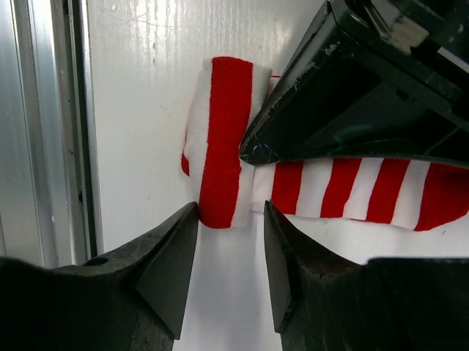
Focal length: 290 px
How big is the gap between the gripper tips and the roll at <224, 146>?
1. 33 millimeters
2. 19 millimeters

1. 33 millimeters

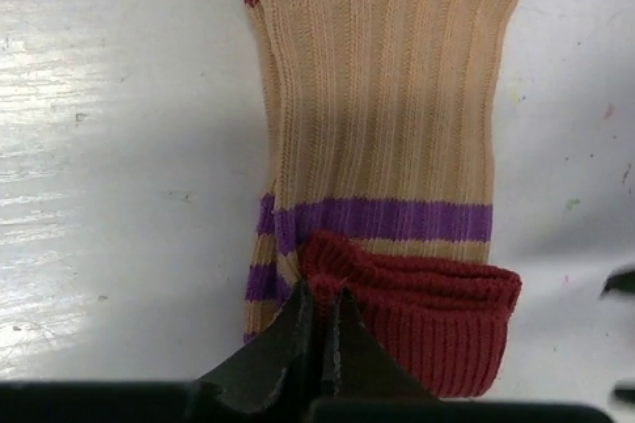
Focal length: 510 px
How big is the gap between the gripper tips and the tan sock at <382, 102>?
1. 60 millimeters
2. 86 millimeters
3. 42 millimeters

1. 60 millimeters

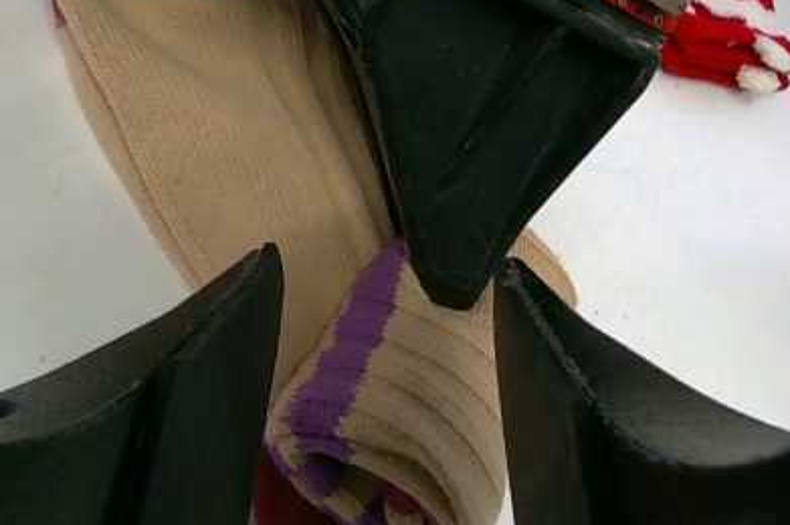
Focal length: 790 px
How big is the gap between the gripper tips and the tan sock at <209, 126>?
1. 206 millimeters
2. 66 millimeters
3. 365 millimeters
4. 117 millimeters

2. 66 millimeters

